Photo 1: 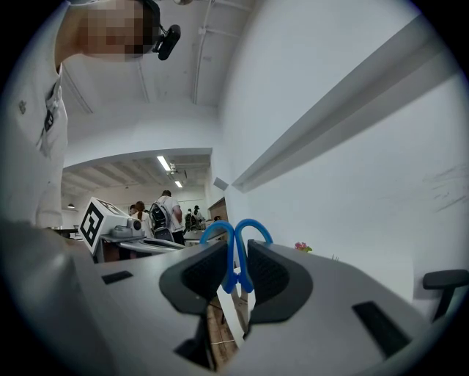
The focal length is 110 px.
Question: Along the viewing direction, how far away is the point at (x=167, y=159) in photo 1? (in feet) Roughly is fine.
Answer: 11 ft

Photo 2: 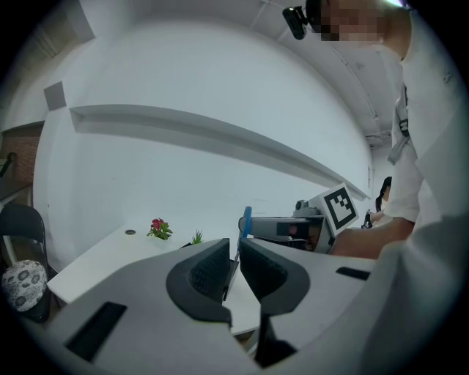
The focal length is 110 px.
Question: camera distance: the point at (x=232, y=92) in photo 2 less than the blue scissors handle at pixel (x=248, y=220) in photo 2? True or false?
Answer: false

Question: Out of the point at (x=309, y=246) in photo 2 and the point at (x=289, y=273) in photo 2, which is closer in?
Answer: the point at (x=289, y=273) in photo 2

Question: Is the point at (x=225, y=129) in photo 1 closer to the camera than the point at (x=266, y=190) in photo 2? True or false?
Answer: false

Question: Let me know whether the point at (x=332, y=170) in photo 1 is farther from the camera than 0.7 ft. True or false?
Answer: true

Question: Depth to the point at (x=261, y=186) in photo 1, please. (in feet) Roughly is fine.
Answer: 4 ft

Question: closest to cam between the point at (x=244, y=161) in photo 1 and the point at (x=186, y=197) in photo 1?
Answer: the point at (x=244, y=161) in photo 1

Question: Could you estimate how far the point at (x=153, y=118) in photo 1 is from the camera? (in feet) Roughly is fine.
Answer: 5 ft

